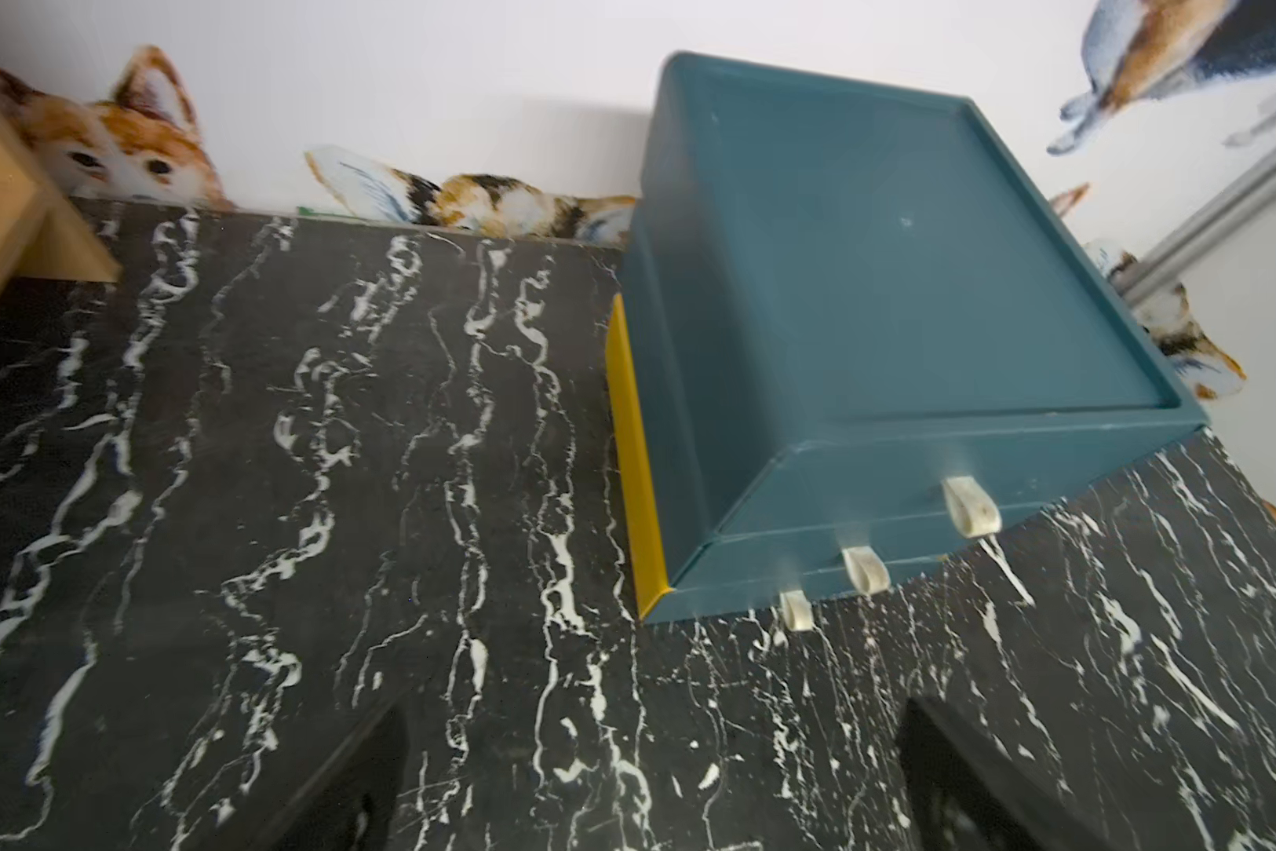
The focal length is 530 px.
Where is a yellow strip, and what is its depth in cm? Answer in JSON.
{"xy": [649, 564], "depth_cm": 30.2}
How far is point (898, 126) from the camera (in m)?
0.27
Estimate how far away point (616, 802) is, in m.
0.29
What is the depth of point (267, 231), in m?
0.43
